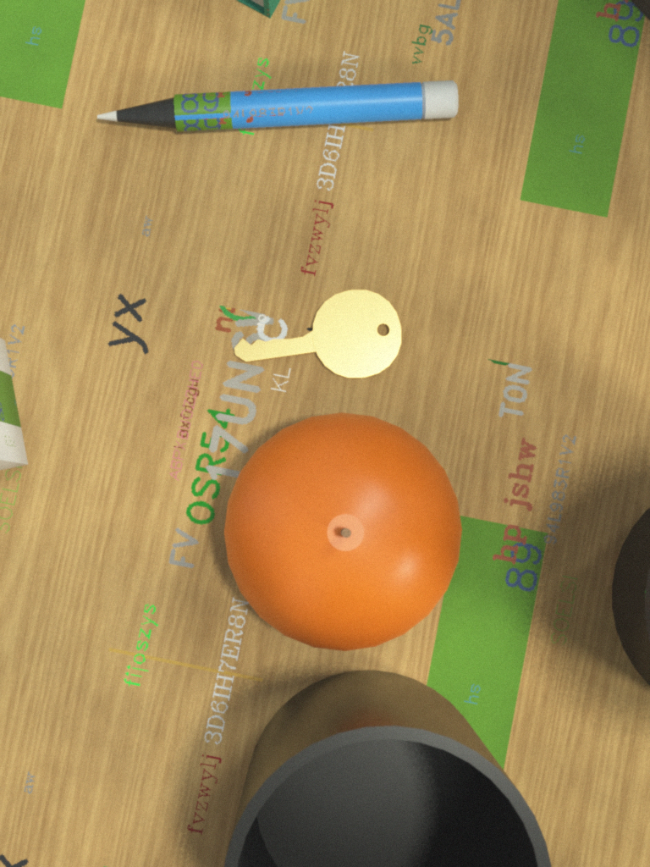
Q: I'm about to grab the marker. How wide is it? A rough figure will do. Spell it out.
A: One centimetre
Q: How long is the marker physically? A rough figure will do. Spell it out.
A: Eleven centimetres
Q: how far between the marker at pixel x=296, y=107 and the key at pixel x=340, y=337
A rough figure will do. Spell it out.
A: Seven centimetres
